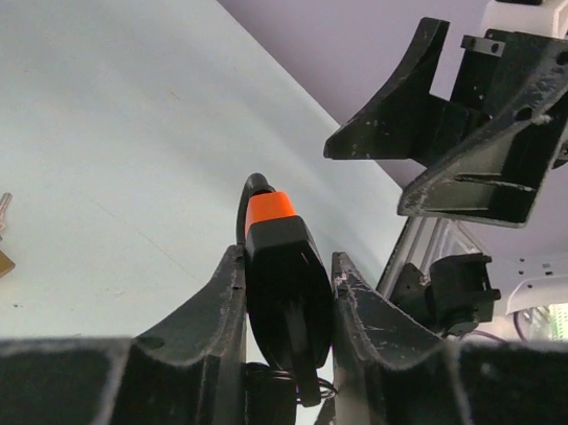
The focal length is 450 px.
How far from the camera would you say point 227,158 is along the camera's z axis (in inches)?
23.77

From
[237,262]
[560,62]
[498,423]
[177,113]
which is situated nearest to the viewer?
[498,423]

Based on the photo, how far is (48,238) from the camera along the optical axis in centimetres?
42.6

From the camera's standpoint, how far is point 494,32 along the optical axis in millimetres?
278

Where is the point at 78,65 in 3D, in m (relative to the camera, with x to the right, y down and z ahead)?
(-0.244, -0.176, 0.541)

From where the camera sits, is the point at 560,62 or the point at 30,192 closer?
the point at 560,62

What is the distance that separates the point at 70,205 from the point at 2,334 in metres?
0.135

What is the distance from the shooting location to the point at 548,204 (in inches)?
29.94

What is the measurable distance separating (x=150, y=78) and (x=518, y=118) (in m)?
0.489

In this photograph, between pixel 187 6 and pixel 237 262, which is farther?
pixel 187 6

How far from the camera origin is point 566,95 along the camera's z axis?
0.225m

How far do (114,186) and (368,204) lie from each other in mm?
404

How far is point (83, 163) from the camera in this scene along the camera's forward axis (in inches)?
18.95

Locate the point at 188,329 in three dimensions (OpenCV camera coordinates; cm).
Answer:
(-1.7, 2.1, 8.3)

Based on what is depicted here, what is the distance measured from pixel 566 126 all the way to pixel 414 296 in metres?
0.413

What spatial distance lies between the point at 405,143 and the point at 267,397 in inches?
9.77

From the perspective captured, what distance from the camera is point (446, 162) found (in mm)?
232

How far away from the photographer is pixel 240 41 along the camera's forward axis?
754 millimetres

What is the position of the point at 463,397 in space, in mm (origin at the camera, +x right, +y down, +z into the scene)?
(15, 16, 37)

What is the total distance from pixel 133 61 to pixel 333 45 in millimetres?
351

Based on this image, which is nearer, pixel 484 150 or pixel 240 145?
pixel 484 150

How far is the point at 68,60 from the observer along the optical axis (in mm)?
536

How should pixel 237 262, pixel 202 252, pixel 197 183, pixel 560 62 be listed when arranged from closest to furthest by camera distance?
1. pixel 237 262
2. pixel 560 62
3. pixel 202 252
4. pixel 197 183
